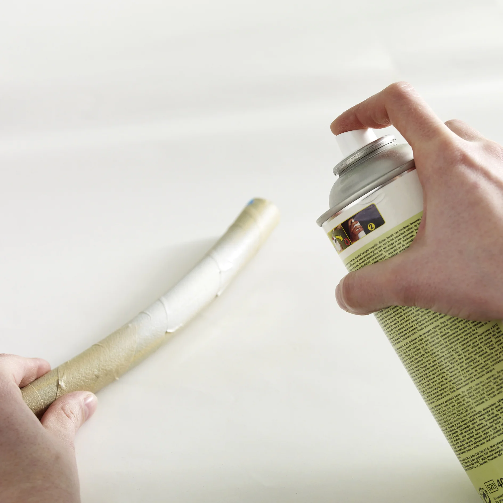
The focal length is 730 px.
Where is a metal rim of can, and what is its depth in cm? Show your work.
Pixel: (367, 192)
Edges: (316, 222), (413, 163)
Size in the image = √((413 − 316)² + (222 − 163)²) = 114 px
Actual size ≈ 6.4 cm
Depth = focal length × actual size ÷ size in the image = 730 × 6.4 ÷ 114 = 41.0 cm
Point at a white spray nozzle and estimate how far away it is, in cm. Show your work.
Pixel: (354, 140)
Edges: (338, 145), (374, 133)
Size in the image = √((374 − 338)² + (145 − 133)²) = 38 px
Actual size ≈ 2.3 cm
Depth = focal length × actual size ÷ size in the image = 730 × 2.3 ÷ 38 = 44.2 cm
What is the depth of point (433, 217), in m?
0.40
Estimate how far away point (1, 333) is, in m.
0.59
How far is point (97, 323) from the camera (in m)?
0.60
